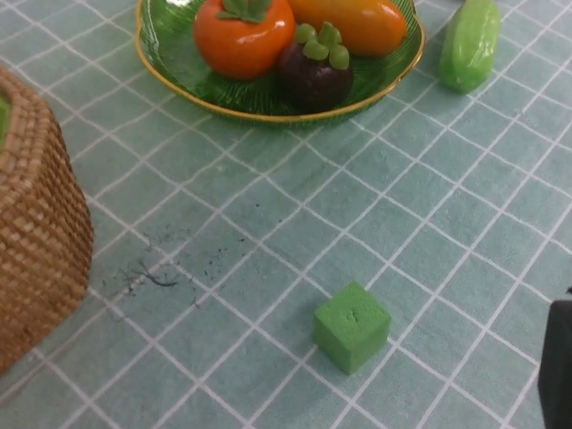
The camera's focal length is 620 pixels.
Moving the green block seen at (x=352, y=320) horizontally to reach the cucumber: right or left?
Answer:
right
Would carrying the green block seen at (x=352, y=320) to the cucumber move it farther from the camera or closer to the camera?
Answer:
farther
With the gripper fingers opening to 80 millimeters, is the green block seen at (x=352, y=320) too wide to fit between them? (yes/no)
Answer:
No
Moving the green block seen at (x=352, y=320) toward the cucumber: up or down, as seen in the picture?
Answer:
up
